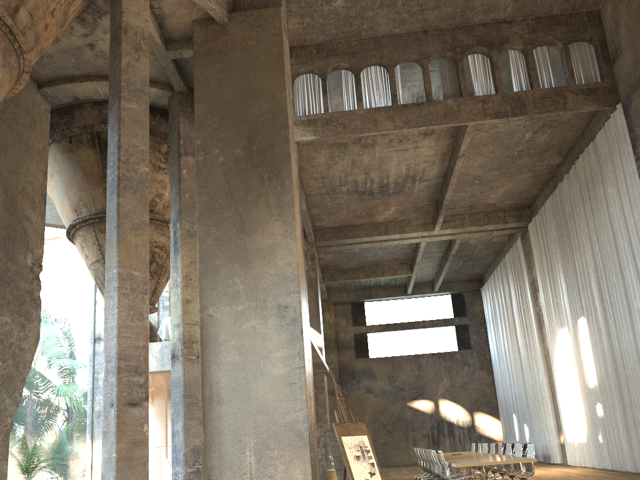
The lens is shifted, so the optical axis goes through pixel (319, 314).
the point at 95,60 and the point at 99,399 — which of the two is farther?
the point at 99,399

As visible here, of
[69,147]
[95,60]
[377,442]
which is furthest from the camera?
[377,442]

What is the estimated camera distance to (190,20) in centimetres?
667

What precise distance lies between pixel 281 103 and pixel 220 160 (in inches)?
38.0

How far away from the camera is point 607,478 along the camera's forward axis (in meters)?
13.8

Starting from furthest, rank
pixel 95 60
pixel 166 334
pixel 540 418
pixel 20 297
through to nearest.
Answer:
pixel 540 418, pixel 166 334, pixel 95 60, pixel 20 297

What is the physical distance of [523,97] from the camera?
1357 centimetres

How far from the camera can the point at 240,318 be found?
5.76 meters

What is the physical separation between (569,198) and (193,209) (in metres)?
13.0

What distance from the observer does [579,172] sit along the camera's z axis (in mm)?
15594

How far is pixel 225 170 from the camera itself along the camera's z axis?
20.2 feet

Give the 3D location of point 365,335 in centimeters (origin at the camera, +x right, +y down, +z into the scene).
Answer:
(247, 113, 2956)

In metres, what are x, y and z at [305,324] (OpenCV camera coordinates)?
(-0.16, 0.11, 6.01)

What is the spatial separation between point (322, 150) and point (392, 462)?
1780 cm

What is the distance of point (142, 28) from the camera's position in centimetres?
597

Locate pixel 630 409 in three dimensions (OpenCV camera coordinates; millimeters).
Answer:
(7784, 2373, 13750)

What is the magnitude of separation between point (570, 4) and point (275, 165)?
466 inches

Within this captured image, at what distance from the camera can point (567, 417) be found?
715 inches

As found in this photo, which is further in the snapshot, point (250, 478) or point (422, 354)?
point (422, 354)

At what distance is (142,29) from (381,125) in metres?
8.63

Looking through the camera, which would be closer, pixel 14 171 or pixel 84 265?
pixel 14 171

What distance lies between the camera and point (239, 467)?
542 cm

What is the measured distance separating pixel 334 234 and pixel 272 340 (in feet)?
51.4
